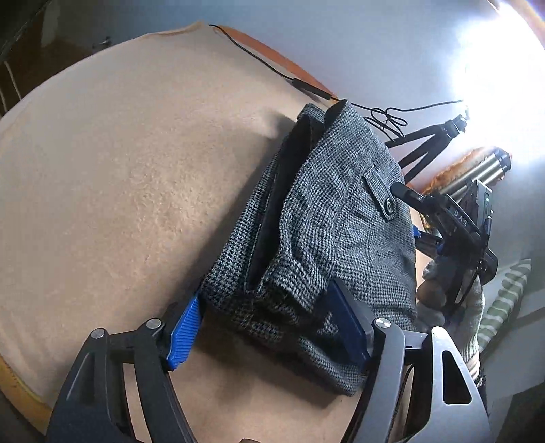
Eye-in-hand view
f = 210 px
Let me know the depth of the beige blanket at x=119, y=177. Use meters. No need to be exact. Roughly 0.10 meters.
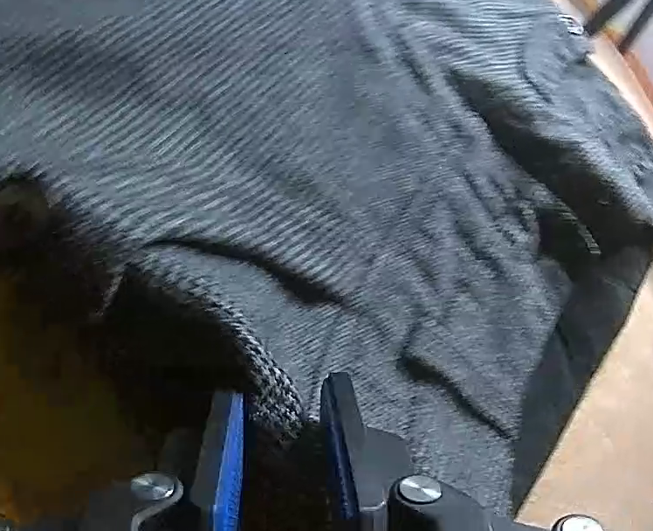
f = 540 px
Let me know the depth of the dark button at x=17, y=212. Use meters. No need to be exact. Roughly 0.11 meters.
